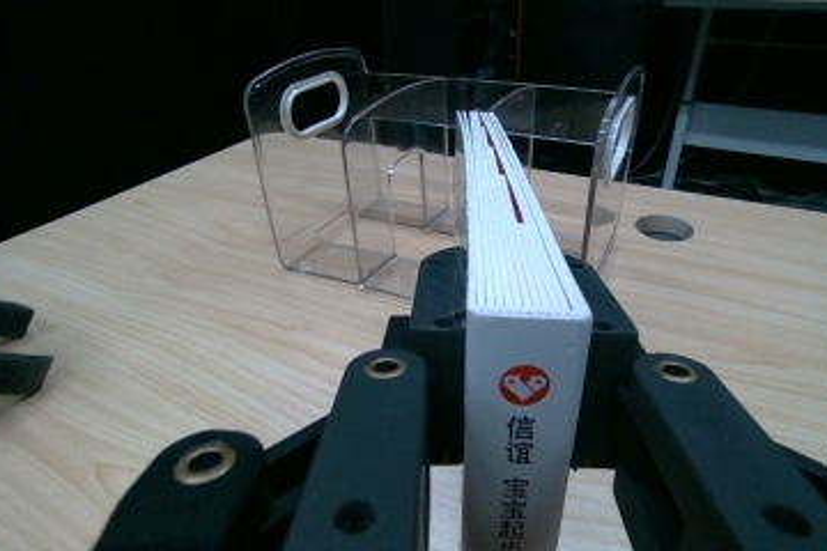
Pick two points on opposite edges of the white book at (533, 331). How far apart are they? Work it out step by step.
Real span ≈ 1.7 cm
Edges: (468, 331), (590, 331)
Span in pixels = 590 - 468 = 122 px
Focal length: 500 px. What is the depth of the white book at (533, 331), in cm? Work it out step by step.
Depth = focal length * real span / span in pixels = 500 * 1.7 / 122 = 7.0 cm
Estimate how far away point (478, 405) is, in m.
0.076
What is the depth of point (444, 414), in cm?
8.3
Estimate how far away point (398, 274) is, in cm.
38.6
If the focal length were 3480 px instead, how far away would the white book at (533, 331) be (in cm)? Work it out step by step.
Depth = focal length * real span / span in pixels = 3480 * 1.7 / 122 = 48.5 cm
